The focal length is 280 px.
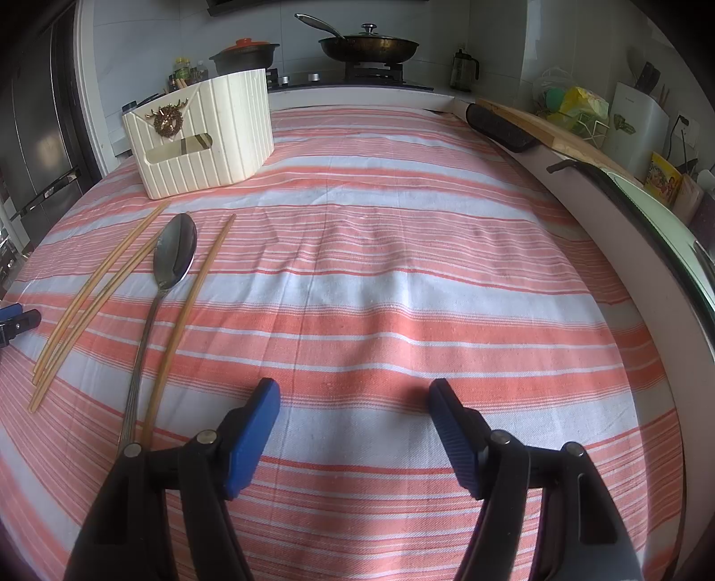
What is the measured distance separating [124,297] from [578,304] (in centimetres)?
33.4

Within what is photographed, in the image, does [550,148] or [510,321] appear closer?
[510,321]

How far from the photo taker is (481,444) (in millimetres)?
69

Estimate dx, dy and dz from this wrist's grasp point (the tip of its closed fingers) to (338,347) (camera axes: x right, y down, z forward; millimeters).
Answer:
(-8, -18, 4)

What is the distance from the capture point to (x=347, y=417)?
0.111 metres

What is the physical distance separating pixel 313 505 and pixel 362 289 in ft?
0.372

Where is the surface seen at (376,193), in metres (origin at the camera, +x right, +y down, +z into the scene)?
(0.021, -0.101, 0.227)

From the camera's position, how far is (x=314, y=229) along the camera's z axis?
0.636 feet

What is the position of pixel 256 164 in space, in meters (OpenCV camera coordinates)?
(-0.108, -0.162, 0.265)

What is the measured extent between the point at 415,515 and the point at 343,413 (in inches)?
2.13

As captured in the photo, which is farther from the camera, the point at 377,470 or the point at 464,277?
the point at 464,277

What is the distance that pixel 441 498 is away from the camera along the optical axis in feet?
0.286

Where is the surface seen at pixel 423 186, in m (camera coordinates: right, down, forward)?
(0.068, -0.117, 0.238)

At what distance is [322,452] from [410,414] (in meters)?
0.041

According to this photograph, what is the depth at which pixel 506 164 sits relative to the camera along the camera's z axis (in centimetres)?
31.3

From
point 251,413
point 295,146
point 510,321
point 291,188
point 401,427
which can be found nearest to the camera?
point 251,413

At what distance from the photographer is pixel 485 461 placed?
65mm

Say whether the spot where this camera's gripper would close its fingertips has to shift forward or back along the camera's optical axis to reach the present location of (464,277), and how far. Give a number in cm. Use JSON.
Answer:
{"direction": "forward", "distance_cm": 3.3}

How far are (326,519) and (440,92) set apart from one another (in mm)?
819

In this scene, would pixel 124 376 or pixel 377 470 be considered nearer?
pixel 377 470

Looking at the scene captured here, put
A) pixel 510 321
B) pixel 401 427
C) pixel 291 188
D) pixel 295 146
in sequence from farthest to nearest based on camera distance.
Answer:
pixel 295 146
pixel 291 188
pixel 510 321
pixel 401 427

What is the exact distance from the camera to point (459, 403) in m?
0.092

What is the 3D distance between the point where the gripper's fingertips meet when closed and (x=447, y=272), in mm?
90

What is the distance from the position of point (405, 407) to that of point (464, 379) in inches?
1.29

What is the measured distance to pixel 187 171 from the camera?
0.234 metres

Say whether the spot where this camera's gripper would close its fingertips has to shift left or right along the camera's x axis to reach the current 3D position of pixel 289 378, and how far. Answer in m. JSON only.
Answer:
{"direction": "left", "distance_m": 0.031}

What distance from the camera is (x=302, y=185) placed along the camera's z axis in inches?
9.37
